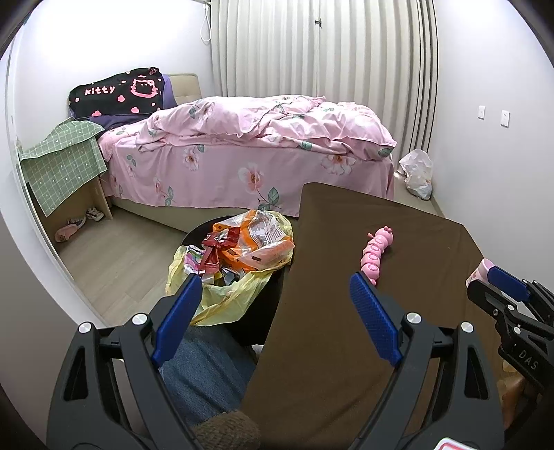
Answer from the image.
Determine the distance from the white plastic bag at pixel (417, 173) to point (303, 354). Measure in inches. No need to be exact. Leave out the unit.
74
Tell me the distance between the camera and point (323, 83). Measure in inches. No need to be exact. Leave out the unit.
77
Tell me the distance from the viewpoint to the yellow bag at pixel (225, 298). Measure in inches. No need to be exact. Leave out the unit.
11
Does the brown table at pixel (346, 346) or point (194, 229) sit farther from the camera?
point (194, 229)
What's the spatial distance between the brown table at pixel (346, 346) and the yellow bag at pixel (225, 298) in inches? No need to be exact. Leave out the unit.
7
Give me the depth of the white plastic bag at pixel (417, 173). Measure in inches. No need to be exact. Leave out the unit.
60
Is the camera more than 70 inches away from point (242, 183)? Yes or no?
no
